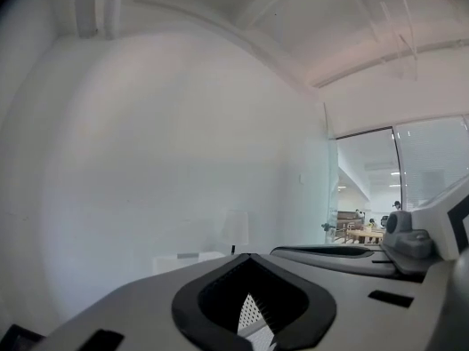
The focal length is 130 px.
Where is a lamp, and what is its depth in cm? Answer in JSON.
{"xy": [234, 233], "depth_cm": 65.7}
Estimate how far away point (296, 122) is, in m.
1.30
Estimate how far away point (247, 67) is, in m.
0.94
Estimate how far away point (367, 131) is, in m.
1.55
